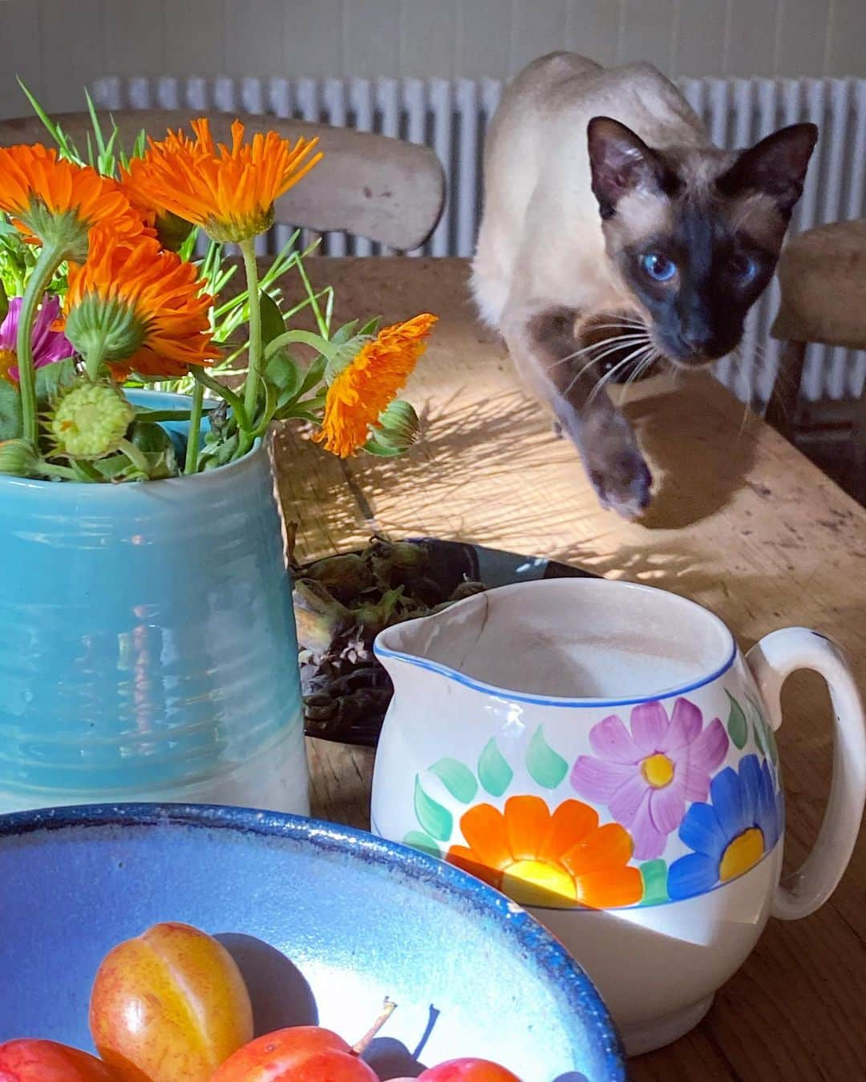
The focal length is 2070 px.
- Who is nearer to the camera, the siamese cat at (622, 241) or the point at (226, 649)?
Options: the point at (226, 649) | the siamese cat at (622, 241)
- the point at (226, 649)
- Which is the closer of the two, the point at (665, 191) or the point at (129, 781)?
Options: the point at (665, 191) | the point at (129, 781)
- the point at (129, 781)
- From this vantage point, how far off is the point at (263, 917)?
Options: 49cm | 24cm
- 49cm
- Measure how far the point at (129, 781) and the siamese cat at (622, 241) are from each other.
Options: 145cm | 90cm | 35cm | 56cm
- 56cm
